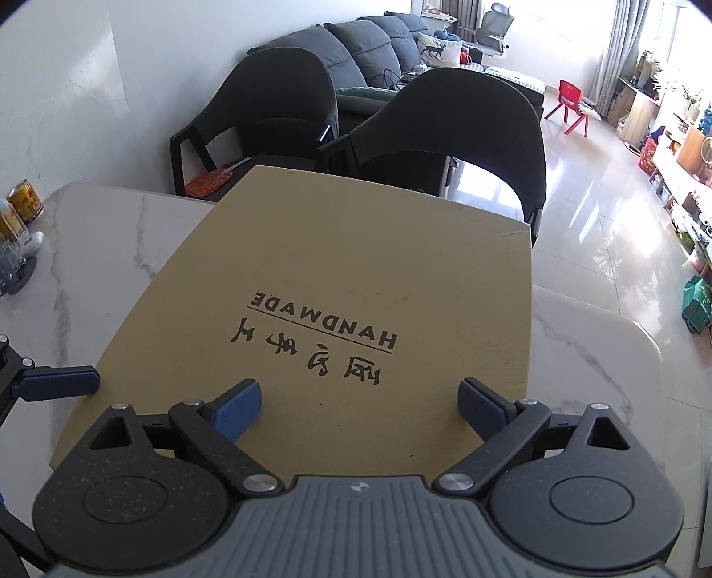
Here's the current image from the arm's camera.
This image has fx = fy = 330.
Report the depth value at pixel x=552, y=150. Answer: about 2114 millimeters
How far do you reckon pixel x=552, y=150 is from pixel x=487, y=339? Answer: about 2763 millimeters
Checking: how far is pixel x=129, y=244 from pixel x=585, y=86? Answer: about 4756 millimeters
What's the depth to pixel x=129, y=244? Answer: about 390 millimeters
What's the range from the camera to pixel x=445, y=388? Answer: about 145 millimeters
